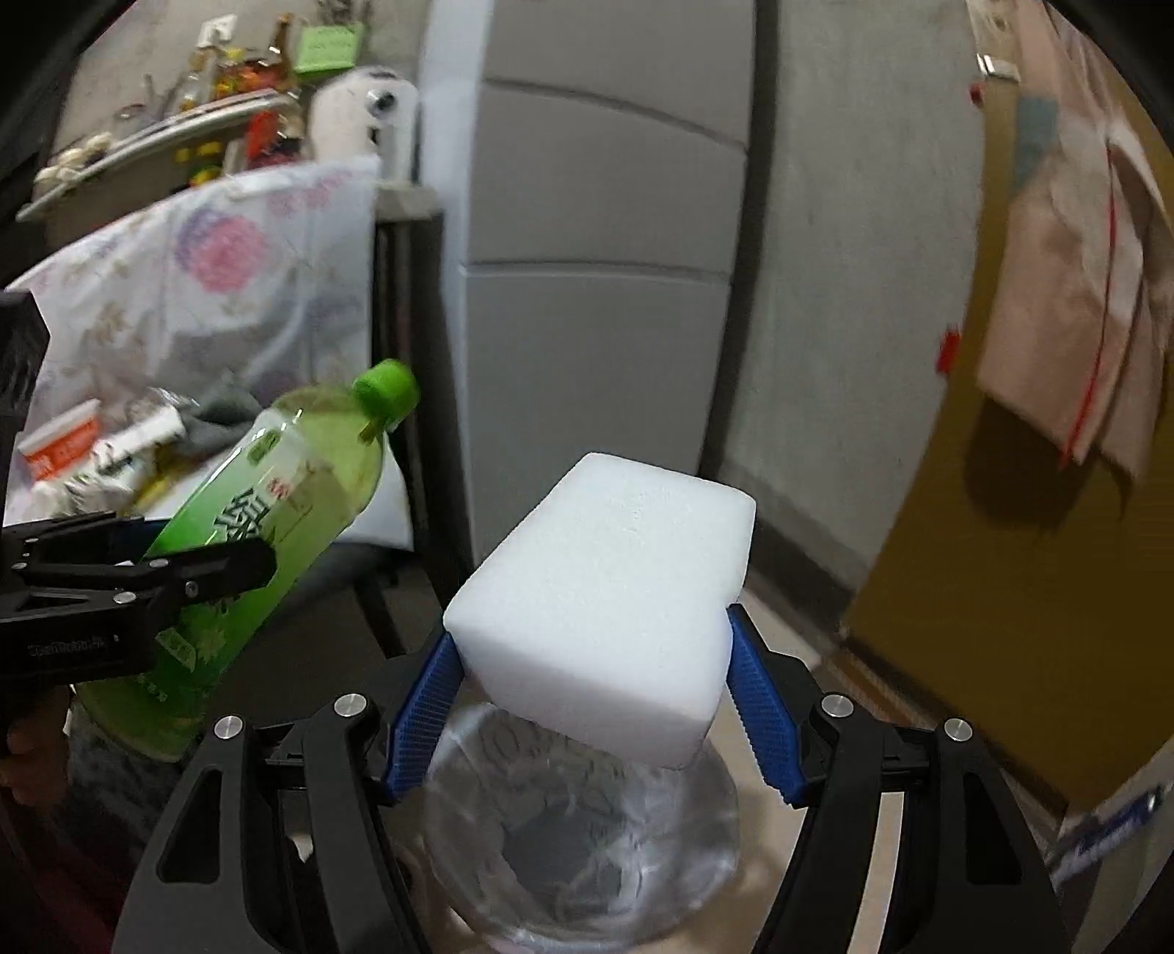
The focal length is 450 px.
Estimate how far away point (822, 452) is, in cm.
78.4
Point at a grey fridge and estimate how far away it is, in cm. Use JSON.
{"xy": [588, 294], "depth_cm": 62.0}
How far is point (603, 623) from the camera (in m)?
0.104
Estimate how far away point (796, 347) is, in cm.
77.3
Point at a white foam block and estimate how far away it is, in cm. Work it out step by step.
Pixel: (610, 595)
Edge pixels: (480, 565), (730, 638)
Apparent size = √((730 − 480)² + (638 − 565)²) = 260 px
True size ≈ 6.7 cm
Distance = focal length × true size / apparent size = 450 × 6.7 / 260 = 11.6 cm
